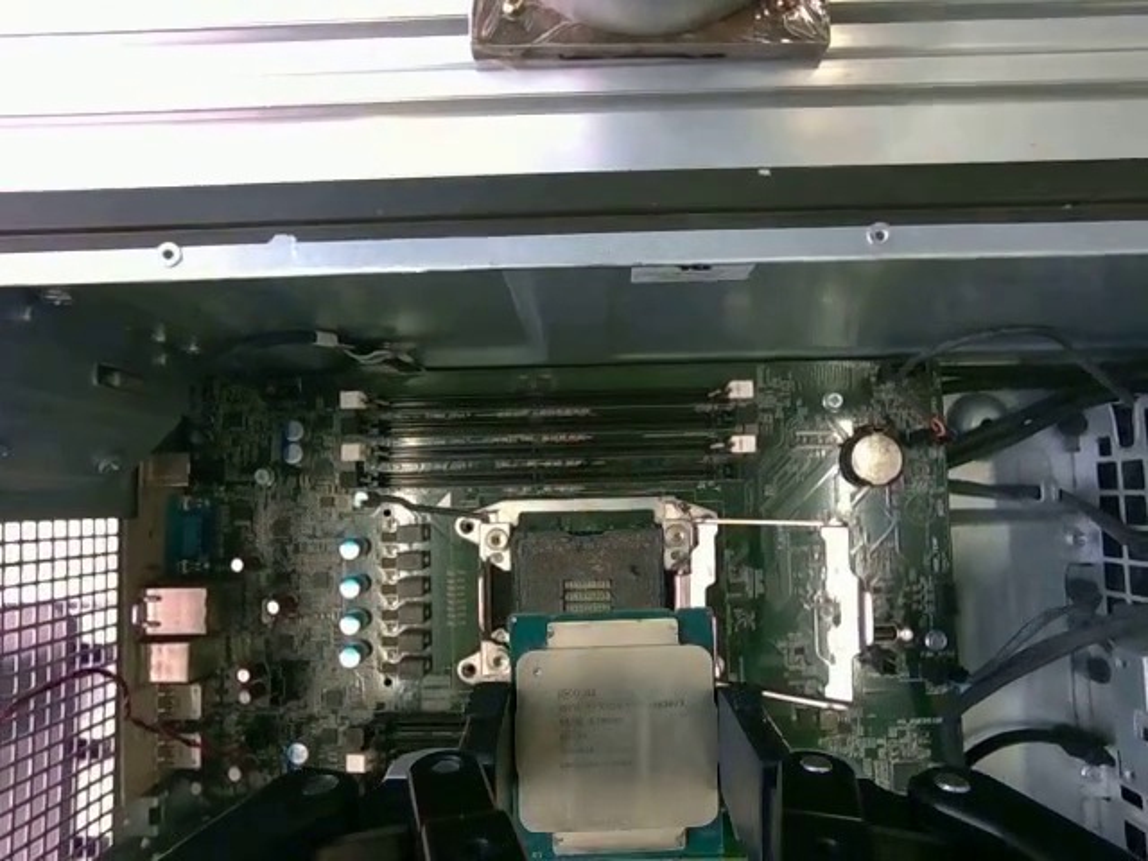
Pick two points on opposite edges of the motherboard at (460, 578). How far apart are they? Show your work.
Real span ≈ 30.0 cm
Endpoints: (158, 581), (949, 574)
Span in the image = √((949 - 158)² + (581 - 574)²) = 791 px
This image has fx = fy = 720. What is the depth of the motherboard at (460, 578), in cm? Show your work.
Distance from the camera = focal length · real span / span in the image = 720 · 30.0 / 791 = 27.3 cm
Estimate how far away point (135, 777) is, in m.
0.247
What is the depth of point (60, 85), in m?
0.315
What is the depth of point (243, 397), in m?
0.285
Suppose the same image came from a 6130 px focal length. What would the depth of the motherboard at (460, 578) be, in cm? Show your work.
Distance from the camera = focal length · real span / span in the image = 6130 · 30.0 / 791 = 232.5 cm
